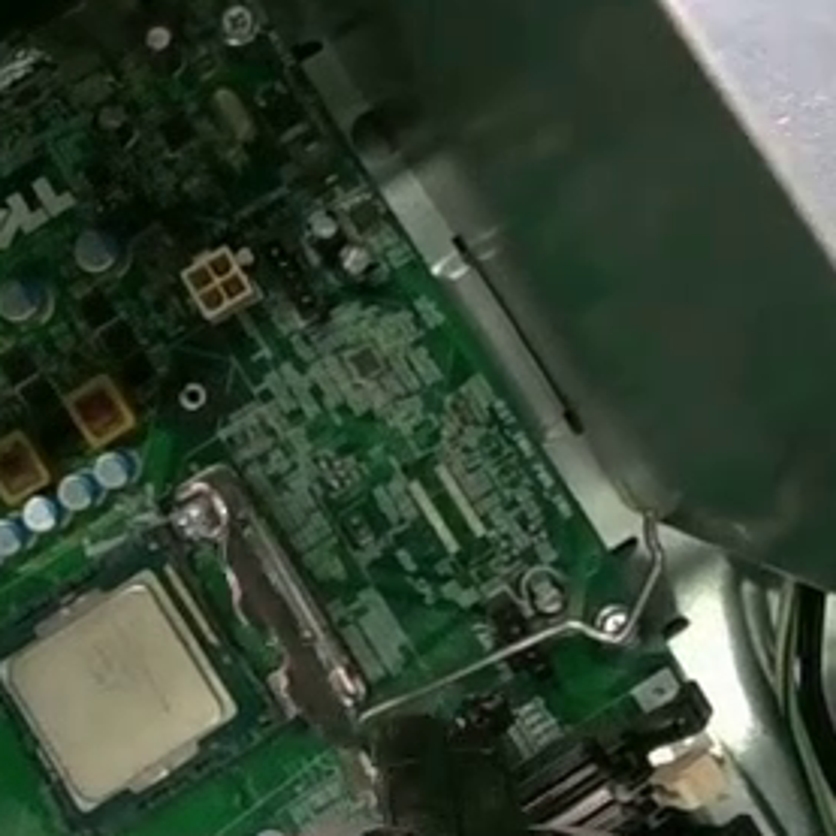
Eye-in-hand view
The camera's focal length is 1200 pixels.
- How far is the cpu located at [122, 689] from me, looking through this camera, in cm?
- 21.1 cm
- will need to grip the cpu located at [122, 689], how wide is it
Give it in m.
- 0.032 m
